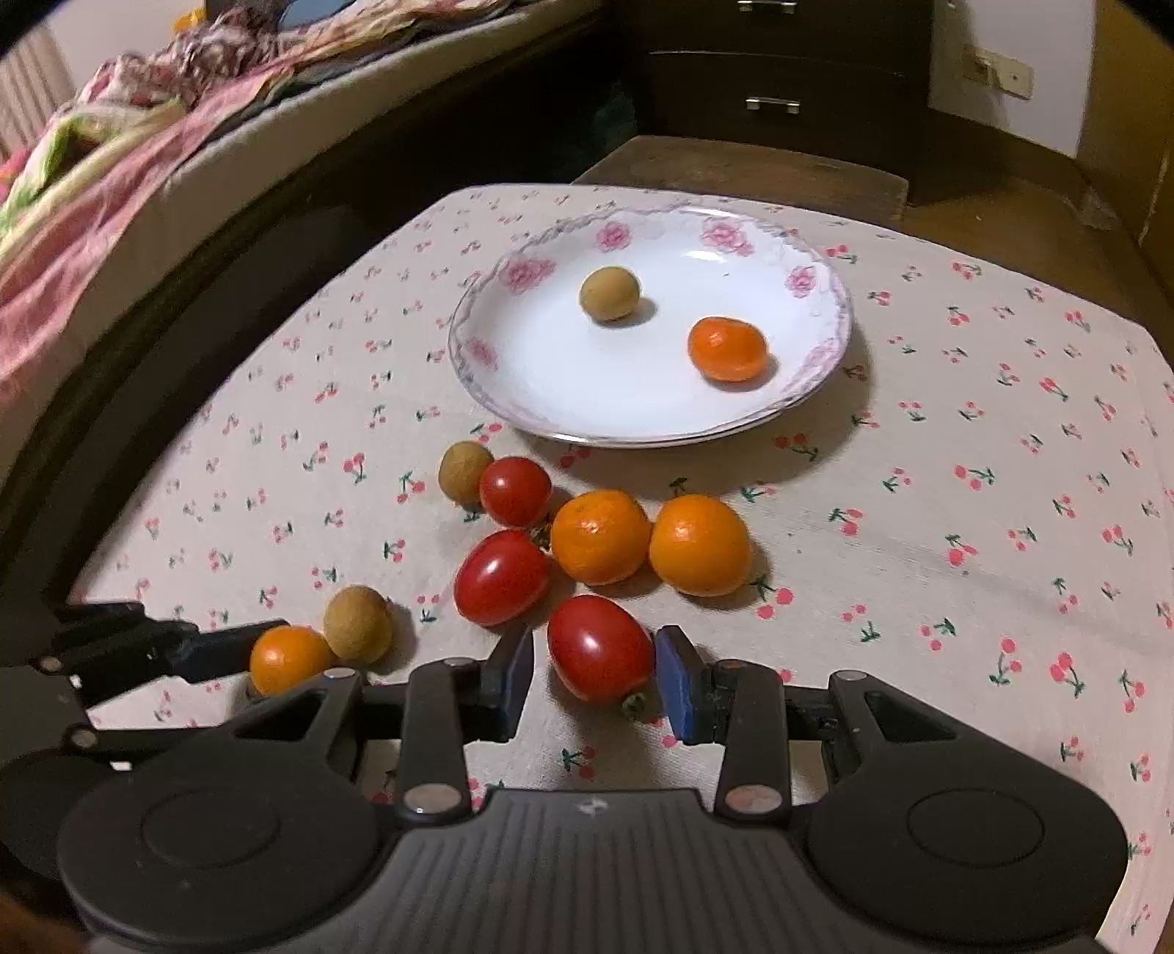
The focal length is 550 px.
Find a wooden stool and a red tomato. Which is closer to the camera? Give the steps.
Wooden stool: at (742, 172), depth ≈ 39.7 cm
Red tomato: at (600, 646), depth ≈ 16.0 cm
Depths: 16.0 < 39.7
Answer: red tomato
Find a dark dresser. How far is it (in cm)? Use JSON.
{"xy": [777, 66], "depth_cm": 67.5}
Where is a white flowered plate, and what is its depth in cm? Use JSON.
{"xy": [513, 360], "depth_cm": 26.0}
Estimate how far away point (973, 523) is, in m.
0.18
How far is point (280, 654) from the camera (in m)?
0.17
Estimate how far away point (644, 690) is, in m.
0.18
